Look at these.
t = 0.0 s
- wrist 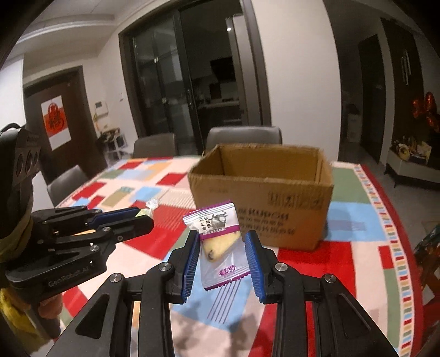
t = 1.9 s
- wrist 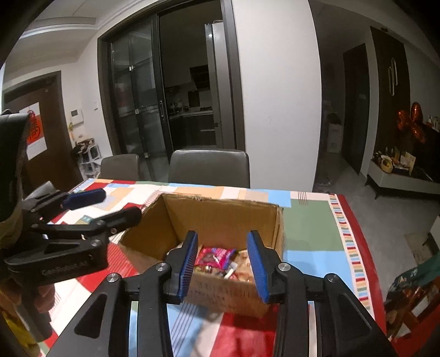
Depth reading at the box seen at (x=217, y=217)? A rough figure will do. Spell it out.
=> twelve inches
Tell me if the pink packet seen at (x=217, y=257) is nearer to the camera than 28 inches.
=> yes
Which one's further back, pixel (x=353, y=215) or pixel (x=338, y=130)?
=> pixel (x=338, y=130)
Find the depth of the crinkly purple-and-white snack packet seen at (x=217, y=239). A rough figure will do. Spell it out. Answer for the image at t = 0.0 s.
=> five inches
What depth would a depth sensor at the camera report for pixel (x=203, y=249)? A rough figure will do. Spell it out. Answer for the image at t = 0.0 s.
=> five inches
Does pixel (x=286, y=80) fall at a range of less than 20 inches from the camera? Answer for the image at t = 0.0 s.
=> no
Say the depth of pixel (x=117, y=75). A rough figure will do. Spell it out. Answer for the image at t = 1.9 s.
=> fifty-one inches
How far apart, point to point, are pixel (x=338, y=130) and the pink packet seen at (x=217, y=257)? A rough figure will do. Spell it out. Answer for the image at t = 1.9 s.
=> one hundred thirty-four inches
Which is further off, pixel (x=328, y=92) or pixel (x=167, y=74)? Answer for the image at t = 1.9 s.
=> pixel (x=167, y=74)
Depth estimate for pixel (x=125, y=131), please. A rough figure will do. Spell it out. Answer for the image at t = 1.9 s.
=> sixty-six inches
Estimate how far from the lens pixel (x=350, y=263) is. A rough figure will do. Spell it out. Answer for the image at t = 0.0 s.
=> nine inches
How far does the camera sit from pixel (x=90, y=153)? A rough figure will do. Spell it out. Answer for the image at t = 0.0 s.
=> sixty-seven inches
